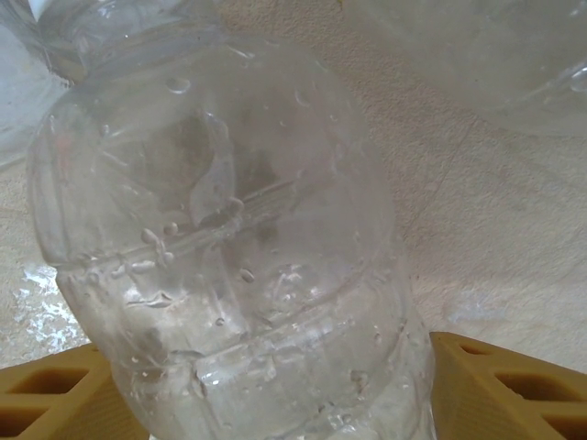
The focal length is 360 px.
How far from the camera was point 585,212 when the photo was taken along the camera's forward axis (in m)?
0.11

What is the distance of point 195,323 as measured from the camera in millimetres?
64

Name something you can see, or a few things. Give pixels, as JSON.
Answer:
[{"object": "clear bottle", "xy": [230, 238]}]

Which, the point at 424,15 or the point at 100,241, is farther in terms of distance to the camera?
the point at 424,15

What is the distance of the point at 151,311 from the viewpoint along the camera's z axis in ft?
0.21

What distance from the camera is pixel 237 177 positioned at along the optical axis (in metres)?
0.07

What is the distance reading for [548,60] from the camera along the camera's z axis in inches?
3.82

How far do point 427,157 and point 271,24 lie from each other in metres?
0.06

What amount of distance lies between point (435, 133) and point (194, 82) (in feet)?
0.22

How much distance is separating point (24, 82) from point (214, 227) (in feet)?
0.24

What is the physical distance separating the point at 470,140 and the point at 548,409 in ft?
0.23

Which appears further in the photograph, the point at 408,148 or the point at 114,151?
the point at 408,148

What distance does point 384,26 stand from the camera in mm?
93

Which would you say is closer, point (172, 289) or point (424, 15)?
point (172, 289)

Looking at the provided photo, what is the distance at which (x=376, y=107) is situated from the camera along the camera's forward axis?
0.10m

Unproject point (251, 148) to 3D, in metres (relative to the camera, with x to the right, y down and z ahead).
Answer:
(-0.008, -0.014, 0.071)

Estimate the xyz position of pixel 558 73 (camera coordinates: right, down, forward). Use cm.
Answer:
(7.3, -3.9, 9.8)

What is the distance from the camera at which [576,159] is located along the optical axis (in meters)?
0.11
